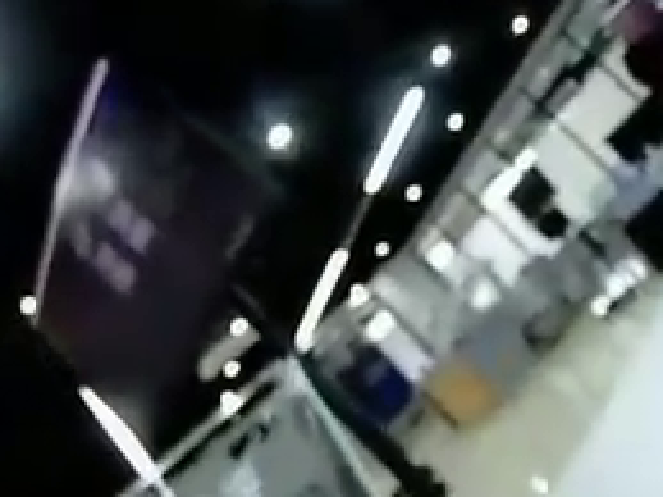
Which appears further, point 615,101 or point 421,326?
point 421,326

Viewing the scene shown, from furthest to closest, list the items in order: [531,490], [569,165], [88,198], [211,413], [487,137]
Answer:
[211,413] > [487,137] > [569,165] > [531,490] > [88,198]

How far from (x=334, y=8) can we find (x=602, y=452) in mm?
3446

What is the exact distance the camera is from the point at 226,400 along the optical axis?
6.241 metres

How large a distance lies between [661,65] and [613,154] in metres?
2.919

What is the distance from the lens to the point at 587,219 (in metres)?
5.017

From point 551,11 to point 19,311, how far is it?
5363mm

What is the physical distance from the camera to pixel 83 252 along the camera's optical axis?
0.863m

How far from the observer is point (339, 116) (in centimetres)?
434.6

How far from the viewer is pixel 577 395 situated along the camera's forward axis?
3.641 m

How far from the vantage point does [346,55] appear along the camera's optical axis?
3.906 meters

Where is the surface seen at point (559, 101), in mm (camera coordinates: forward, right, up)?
(5058, 2265, 1596)

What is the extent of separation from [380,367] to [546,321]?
1.934 meters

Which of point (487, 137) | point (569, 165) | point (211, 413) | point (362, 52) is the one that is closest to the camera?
point (362, 52)

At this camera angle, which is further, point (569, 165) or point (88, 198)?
point (569, 165)

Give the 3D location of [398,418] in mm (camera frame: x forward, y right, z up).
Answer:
(5796, 757, -1862)

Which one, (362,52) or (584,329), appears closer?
(362,52)

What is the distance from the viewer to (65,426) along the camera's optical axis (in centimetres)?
418.6

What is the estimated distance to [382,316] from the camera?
6139 mm

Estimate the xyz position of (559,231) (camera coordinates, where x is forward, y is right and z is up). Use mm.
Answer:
(4707, 2069, 243)

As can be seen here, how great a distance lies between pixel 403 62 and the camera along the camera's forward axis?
4385 millimetres

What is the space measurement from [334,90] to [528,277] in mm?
2782

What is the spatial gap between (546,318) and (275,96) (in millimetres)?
3456
